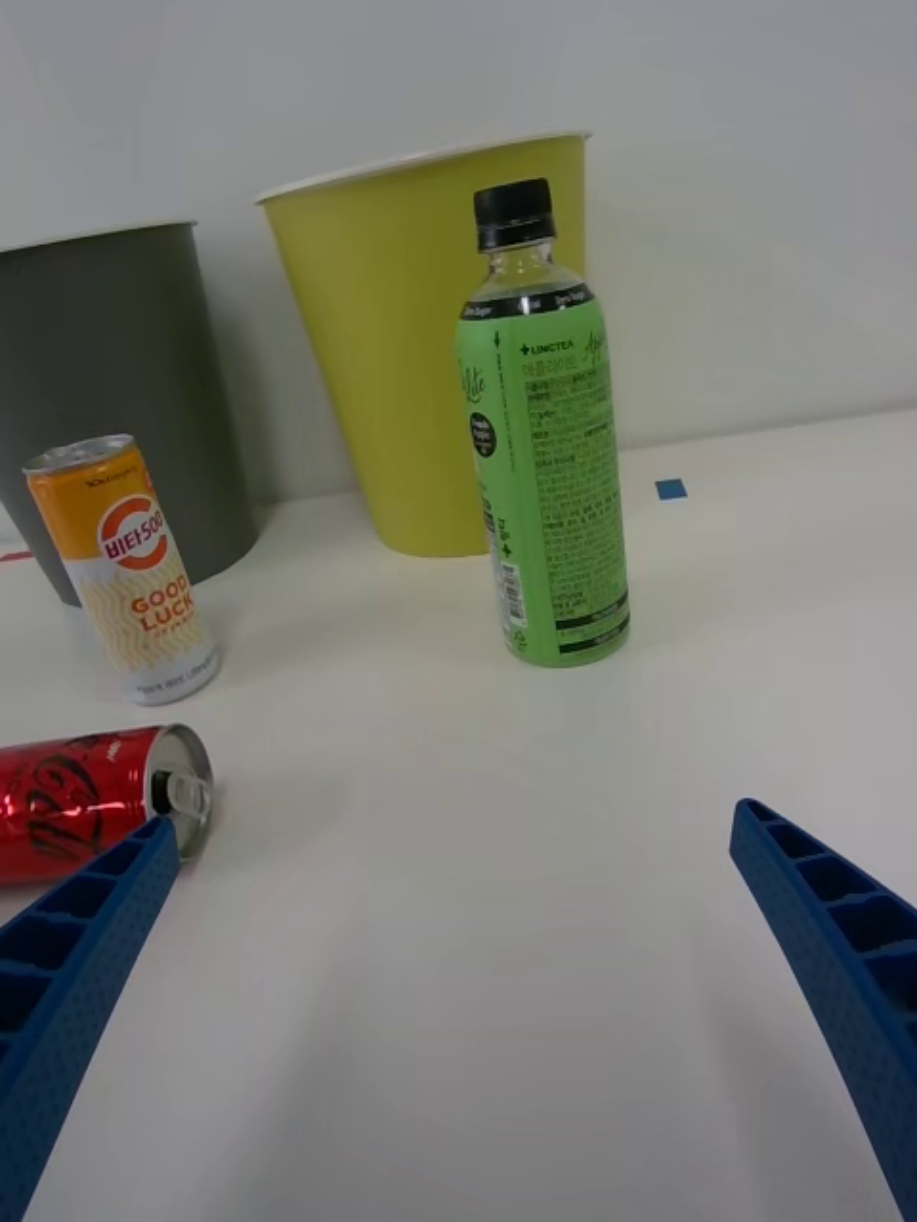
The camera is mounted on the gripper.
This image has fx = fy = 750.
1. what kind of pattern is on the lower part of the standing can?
wavy lines
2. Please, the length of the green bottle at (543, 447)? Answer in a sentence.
I'd put the green bottle at (543, 447) at 0.206 meters.
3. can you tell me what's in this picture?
a gripper's two blue fingers reach over a white surface with a green bottle, an orange and white can, a red can on its side, and a yellow-green bin and a dark grey bin behind them.
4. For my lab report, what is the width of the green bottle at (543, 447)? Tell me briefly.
Somewhere near 0.061 meters.
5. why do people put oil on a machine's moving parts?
oil cuts down friction so the parts move smoothly and wear out more slowly.
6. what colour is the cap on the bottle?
black
